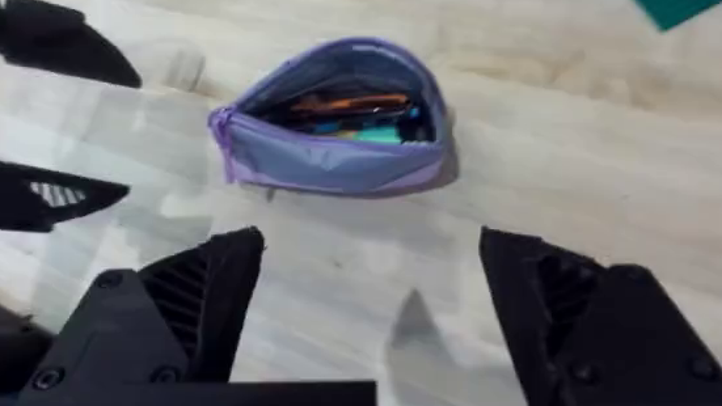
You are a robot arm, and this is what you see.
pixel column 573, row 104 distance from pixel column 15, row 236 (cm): 60.0
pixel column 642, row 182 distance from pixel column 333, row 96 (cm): 27.1
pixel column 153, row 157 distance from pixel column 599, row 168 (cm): 44.0
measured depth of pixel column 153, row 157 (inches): 20.5
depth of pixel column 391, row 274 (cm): 41.9
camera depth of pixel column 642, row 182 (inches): 15.1
